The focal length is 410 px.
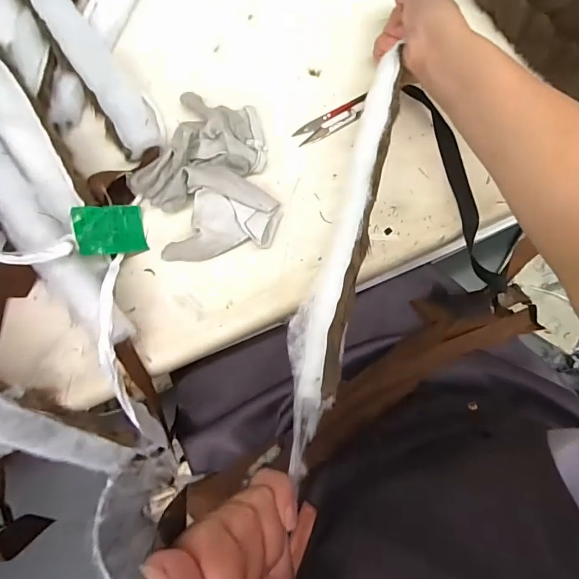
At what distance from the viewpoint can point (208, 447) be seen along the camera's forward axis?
50.0cm

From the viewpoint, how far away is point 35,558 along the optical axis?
152.1 cm

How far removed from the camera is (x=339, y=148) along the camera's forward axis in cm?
38.6

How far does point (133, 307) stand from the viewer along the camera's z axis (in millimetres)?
386

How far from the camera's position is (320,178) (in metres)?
0.386

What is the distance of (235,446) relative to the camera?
478 millimetres

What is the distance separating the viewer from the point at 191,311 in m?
0.379

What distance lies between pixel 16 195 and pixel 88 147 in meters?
0.080

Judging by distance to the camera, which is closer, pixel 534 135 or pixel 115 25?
pixel 534 135

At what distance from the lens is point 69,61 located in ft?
1.299

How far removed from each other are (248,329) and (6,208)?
0.728 ft

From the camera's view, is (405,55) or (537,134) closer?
(537,134)

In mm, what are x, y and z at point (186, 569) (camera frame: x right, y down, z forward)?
(-45, 125, 214)

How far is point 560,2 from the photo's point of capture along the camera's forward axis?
0.333m

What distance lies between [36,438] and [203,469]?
19.5 cm

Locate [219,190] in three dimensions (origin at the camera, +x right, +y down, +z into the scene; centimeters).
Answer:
(-6.1, -9.1, 36.4)

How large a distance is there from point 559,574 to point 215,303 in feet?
0.940

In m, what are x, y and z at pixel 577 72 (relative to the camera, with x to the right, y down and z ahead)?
(0.275, -0.207, 0.341)

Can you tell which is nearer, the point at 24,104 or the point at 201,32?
the point at 24,104

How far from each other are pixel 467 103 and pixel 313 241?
0.176 metres

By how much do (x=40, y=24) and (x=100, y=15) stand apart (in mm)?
56

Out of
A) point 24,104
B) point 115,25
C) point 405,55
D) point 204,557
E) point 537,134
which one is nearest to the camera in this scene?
point 204,557

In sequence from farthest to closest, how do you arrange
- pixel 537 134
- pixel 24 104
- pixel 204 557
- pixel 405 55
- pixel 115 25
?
1. pixel 115 25
2. pixel 24 104
3. pixel 405 55
4. pixel 537 134
5. pixel 204 557
